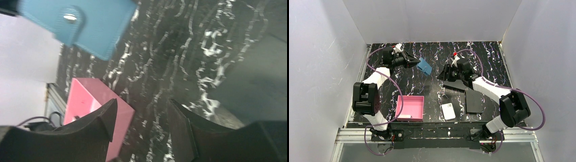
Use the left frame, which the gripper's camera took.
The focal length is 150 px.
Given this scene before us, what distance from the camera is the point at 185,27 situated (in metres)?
0.259

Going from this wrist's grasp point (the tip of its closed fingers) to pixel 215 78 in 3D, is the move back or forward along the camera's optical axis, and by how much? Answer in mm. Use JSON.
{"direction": "forward", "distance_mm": 79}

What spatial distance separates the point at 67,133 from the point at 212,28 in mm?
244

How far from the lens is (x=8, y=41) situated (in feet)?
1.722

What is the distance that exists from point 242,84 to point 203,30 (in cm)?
10.8

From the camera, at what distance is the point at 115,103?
0.135 m

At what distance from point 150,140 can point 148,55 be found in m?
0.182

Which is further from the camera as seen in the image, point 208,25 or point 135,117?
point 135,117

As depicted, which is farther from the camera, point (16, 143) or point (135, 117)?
point (135, 117)

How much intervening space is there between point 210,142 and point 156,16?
29.1 cm

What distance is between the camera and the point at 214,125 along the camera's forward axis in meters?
0.075

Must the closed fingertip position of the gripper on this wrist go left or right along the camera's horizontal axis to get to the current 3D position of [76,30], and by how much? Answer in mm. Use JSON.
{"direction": "left", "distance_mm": 61}

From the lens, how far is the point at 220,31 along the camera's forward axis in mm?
222

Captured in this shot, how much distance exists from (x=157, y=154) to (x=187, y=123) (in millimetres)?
255

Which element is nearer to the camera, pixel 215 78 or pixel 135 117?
pixel 215 78

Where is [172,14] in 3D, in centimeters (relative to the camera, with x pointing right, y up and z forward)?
(5.3, 12.8, 27.6)

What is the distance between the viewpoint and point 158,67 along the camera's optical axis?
296 millimetres

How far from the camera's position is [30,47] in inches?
22.68

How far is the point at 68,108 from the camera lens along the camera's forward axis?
1.299 feet

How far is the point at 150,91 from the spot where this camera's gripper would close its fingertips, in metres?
0.163

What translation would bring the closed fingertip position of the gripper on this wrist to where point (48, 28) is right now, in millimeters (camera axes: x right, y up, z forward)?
(-93, 75, 5)

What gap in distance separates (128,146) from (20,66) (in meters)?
0.556

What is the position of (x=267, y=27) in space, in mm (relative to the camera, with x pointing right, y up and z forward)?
(160, 72, 188)

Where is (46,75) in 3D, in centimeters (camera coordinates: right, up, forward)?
(-44.8, 3.3, 66.8)

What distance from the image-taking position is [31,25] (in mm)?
550

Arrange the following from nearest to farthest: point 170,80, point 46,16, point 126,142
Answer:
point 46,16 → point 170,80 → point 126,142

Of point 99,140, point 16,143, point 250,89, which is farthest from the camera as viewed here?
point 250,89
